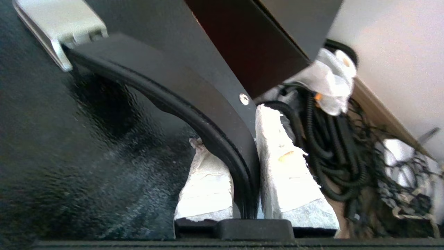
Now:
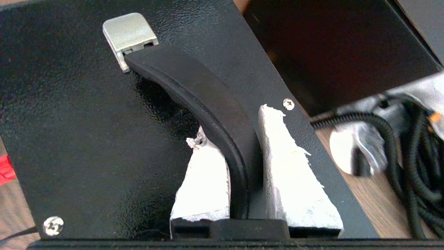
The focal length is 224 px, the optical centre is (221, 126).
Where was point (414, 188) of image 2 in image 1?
[315, 152]
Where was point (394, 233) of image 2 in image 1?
hidden
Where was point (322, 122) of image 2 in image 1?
hidden
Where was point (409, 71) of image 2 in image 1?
[293, 65]
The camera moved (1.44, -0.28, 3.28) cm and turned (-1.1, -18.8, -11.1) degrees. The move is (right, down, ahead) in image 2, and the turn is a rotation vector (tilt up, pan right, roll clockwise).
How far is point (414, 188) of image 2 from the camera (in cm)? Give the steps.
Same point in image 1: (315, 152)
Lens distortion: small
Corrected for the turn = (315, 152) rotated by (1.1, 18.8, 11.1) degrees = (410, 183)
Shift in y = 183 - 188 = -5 px, too small to triangulate
Estimated depth ~ 45.6 cm
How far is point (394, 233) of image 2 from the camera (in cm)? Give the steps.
Same point in image 1: hidden, so can't triangulate
Estimated depth ~ 47.8 cm
